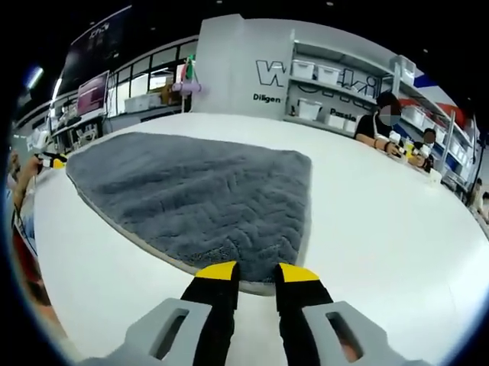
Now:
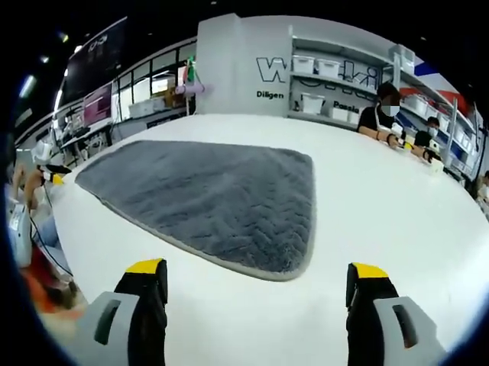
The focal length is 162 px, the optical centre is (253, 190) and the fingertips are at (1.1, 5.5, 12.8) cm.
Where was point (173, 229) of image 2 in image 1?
[138, 226]
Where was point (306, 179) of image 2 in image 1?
[301, 179]
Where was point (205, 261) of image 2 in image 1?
[168, 265]
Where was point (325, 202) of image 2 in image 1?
[320, 206]
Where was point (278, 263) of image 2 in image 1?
[258, 272]
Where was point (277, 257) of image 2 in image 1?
[258, 265]
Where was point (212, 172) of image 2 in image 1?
[198, 167]
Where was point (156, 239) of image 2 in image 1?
[119, 236]
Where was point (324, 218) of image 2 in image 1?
[320, 222]
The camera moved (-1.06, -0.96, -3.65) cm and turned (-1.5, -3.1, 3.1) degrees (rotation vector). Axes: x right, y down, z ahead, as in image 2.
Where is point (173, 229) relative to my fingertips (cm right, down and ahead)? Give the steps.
Match in image 1: (138, 226)
Lens distortion: too large to triangulate
Depth by eye ≈ 18.5 cm
Right of the camera ≈ -10.2 cm
Down from the camera ≈ 5.1 cm
Offset = (right, down, depth) - fingertips = (-10.2, 5.1, 18.5) - (1.1, 5.5, 12.8) = (-11.3, -0.4, 5.7) cm
Between the fingers? no
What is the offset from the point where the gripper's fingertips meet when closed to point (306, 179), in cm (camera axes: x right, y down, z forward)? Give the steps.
Match in image 1: (301, 179)
Lens distortion: small
Without the rotation = (301, 179) rotated by (1.5, 3.1, -3.1) degrees = (310, 172)
Parallax in y = 172 - 179 = -7 px, too small to triangulate
Depth by eye ≈ 29.3 cm
Right of the camera ≈ 9.9 cm
Down from the camera ≈ -2.0 cm
Offset = (right, down, depth) - fingertips = (9.9, -2.0, 29.3) - (1.1, 5.5, 12.8) = (8.8, -7.5, 16.5) cm
Between the fingers? no
